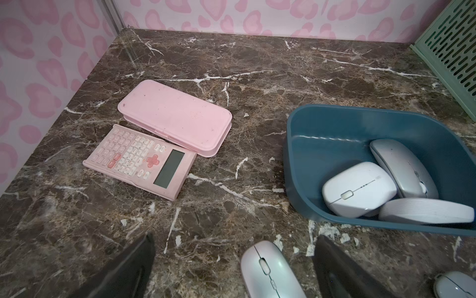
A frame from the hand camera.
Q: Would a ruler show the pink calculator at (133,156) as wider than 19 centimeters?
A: no
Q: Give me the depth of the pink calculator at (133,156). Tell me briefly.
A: Estimated at 26.6 centimeters.
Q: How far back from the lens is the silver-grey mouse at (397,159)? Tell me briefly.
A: Its depth is about 26.2 centimeters.
